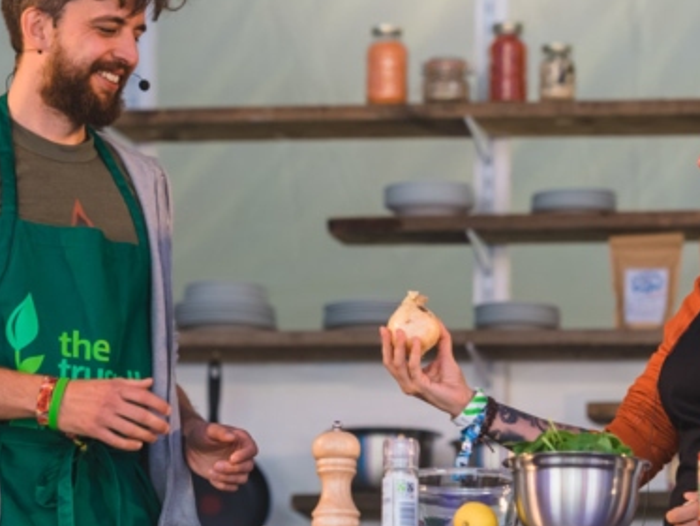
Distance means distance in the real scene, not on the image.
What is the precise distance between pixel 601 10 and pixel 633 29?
0.11 metres

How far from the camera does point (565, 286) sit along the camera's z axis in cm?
1165

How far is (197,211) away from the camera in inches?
457

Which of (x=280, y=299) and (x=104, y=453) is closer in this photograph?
(x=104, y=453)

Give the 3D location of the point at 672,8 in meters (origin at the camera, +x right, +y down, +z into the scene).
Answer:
(0.95, -0.74, 11.62)

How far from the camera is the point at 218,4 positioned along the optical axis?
38.8ft

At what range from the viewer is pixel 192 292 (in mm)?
9589

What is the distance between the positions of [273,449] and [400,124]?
853 mm

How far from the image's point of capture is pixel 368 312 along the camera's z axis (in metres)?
9.38

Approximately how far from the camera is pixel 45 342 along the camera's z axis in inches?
200

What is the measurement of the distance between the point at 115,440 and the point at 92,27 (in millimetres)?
884

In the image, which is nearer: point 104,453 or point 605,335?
point 104,453

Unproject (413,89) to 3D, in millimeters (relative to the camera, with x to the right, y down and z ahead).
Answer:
(177, -482, 11040)

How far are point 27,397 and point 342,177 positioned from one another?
7042mm

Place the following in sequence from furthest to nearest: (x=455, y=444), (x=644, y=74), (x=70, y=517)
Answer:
1. (x=644, y=74)
2. (x=455, y=444)
3. (x=70, y=517)

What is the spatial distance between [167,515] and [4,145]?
535 mm

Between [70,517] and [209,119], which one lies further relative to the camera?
[209,119]

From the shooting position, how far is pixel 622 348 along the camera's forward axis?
30.6ft

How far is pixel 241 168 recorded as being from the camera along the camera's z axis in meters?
11.7

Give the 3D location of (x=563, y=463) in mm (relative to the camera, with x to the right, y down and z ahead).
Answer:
(209, 195, 3879)

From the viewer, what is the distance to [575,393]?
31.3 feet

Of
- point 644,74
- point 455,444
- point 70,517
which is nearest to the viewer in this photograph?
point 70,517

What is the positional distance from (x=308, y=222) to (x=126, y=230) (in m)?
6.29
